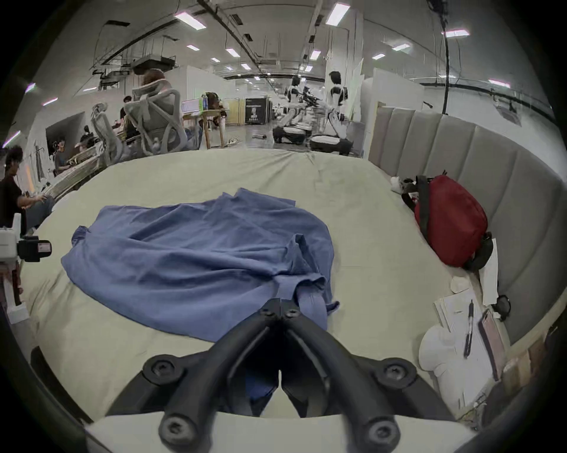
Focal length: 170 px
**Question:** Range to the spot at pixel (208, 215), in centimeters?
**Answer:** approximately 33.1 cm

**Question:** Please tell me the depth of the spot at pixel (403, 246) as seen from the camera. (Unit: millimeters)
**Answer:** approximately 316 mm

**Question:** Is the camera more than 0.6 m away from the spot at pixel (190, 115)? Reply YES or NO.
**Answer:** YES

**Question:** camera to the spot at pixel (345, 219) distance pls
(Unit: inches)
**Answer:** approximately 14.8 in

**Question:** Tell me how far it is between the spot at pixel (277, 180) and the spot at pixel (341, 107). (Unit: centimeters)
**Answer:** approximately 271.0 cm

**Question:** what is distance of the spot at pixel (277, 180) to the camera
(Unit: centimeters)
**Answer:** approximately 52.2 cm

